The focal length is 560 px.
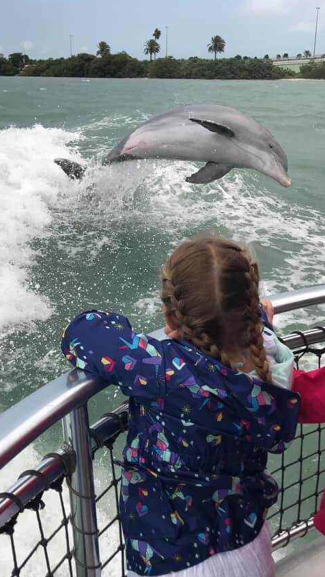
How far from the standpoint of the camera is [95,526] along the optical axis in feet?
3.94

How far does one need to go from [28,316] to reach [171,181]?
5.98m

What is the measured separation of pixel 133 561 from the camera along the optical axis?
1.09 metres

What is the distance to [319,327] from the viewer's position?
5.19 feet

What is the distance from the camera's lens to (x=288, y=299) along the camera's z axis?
1.44 metres

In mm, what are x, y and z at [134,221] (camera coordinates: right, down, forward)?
(-453, -1101, 9168)

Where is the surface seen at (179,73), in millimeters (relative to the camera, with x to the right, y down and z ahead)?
(1072, -13838, 36131)

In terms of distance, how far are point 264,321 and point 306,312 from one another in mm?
5109

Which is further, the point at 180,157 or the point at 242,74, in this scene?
the point at 242,74

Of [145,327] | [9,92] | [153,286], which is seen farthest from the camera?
[9,92]

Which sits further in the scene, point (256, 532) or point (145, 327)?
point (145, 327)

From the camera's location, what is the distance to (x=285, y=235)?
357 inches

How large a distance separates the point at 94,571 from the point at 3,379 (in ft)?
12.3

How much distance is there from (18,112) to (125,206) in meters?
13.5

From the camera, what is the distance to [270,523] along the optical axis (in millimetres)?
3272

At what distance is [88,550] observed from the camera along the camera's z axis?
121 centimetres

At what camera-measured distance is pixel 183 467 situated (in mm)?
1068

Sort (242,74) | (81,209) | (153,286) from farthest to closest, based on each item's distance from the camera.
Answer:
(242,74) > (81,209) > (153,286)

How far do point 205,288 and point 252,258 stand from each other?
0.15 meters

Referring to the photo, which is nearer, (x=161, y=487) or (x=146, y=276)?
(x=161, y=487)

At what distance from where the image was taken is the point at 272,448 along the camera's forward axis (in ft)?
3.66

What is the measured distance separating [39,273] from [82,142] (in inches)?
312

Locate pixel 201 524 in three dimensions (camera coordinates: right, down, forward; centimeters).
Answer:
(7, 45, 107)
